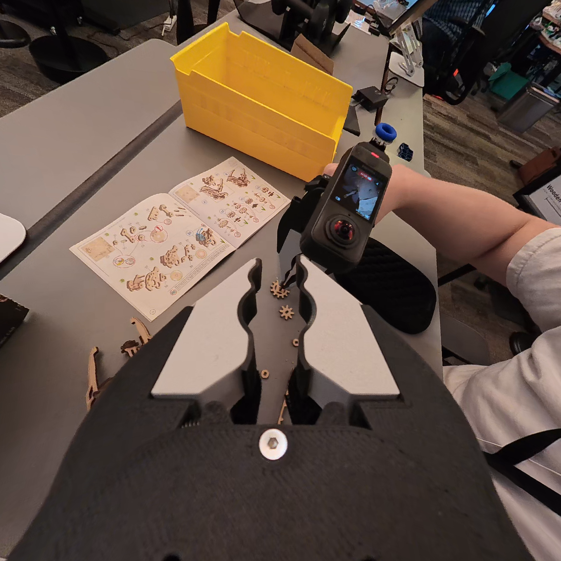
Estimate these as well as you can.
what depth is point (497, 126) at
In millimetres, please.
~2995 millimetres
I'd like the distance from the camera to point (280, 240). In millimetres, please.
~274 millimetres
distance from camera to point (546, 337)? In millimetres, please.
~295 millimetres
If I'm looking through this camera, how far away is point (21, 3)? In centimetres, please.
~140.4 centimetres
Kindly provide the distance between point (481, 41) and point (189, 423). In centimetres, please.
~240.4 centimetres
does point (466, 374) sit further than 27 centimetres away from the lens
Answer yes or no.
yes
